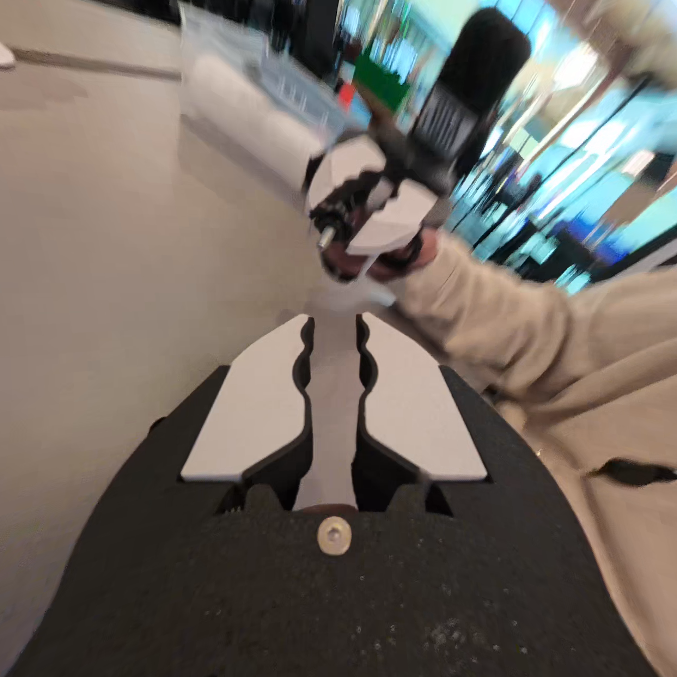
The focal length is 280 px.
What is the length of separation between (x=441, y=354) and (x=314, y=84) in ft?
1.673

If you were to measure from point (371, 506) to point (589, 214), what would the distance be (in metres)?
3.719

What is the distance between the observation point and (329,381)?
25.6 centimetres

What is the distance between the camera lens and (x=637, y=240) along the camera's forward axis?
3656 mm

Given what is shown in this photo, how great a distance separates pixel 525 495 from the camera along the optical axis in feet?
0.192

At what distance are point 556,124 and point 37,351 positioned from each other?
6446 mm

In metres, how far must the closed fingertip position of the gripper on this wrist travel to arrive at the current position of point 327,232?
0.046

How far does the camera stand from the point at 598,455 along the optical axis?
307mm

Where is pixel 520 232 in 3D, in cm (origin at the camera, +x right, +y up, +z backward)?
(201.5, 116.6, -313.7)

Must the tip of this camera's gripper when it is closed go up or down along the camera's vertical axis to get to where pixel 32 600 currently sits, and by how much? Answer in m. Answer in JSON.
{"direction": "down", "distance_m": 0.110}

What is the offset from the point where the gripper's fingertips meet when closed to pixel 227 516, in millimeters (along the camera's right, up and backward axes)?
(-19, -42, 92)

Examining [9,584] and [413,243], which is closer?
[9,584]

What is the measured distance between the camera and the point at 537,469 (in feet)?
0.208

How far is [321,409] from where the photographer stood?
0.233 metres

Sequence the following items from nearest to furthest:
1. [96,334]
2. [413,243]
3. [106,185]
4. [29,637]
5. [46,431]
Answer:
[29,637] < [46,431] < [96,334] < [413,243] < [106,185]

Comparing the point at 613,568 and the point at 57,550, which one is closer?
the point at 57,550

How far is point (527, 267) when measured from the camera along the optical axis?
10.798 feet

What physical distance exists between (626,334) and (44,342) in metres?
0.523

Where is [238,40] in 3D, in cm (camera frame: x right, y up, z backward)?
(-14.7, 43.8, -41.7)

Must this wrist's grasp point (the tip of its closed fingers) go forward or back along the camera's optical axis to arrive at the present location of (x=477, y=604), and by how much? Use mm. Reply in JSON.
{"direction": "back", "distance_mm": 102}

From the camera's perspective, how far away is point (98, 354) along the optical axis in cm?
17.1

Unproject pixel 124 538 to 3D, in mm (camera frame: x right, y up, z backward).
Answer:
(-39, -37, -52)

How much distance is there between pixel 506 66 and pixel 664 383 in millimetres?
333

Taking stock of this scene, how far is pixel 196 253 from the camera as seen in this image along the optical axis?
0.262 metres

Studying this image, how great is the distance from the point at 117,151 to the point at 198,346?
24.2 centimetres

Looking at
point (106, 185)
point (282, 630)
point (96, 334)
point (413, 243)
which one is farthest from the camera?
point (106, 185)

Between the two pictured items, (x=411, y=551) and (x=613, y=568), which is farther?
(x=613, y=568)
